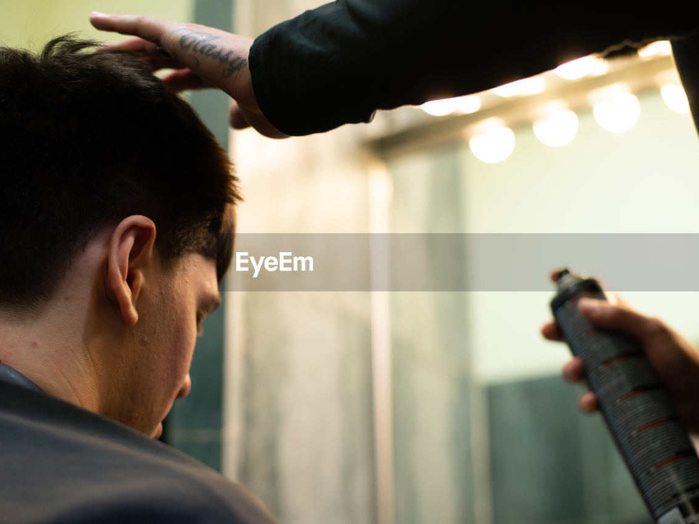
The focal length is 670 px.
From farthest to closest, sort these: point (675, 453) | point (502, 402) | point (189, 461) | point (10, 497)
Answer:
point (502, 402)
point (675, 453)
point (189, 461)
point (10, 497)

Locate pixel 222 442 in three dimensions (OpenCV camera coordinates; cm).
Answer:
(-34, 48, 177)

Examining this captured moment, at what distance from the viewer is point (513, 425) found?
2.24 metres

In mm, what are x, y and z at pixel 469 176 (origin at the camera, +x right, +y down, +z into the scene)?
(435, -311, 2432)

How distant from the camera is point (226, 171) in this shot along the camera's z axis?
0.78 m

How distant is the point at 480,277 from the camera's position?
7.71 feet

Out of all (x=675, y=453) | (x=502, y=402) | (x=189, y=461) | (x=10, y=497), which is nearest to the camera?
(x=10, y=497)

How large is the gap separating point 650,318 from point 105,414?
0.71 metres

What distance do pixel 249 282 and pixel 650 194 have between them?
128cm

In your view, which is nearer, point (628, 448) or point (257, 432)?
point (628, 448)

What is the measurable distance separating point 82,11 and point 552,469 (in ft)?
6.13

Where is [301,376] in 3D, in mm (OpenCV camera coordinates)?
(-158, 372, 2163)

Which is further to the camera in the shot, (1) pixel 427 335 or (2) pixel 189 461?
(1) pixel 427 335

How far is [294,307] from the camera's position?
7.13 ft

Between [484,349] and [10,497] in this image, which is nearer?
[10,497]

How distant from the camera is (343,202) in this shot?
8.16 ft

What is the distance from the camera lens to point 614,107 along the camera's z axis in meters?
2.19

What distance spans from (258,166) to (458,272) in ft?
2.70

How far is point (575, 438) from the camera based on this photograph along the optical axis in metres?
2.11

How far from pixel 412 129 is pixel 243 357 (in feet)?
3.76

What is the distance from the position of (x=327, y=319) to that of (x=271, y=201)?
47 centimetres

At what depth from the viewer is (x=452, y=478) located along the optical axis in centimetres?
230

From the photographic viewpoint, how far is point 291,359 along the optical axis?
2127mm
